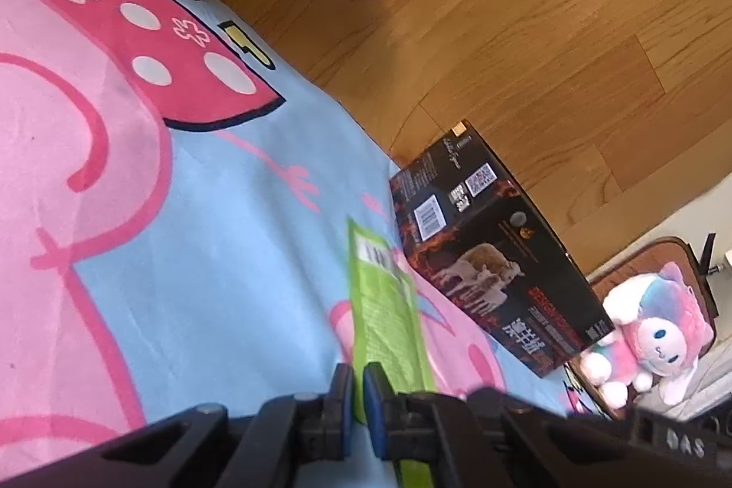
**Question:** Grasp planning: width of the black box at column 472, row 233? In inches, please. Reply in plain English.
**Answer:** The true width of the black box at column 472, row 233 is 3.3 inches.

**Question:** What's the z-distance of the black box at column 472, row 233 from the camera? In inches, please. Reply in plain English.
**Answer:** The black box at column 472, row 233 lies at roughly 10.4 inches from the camera.

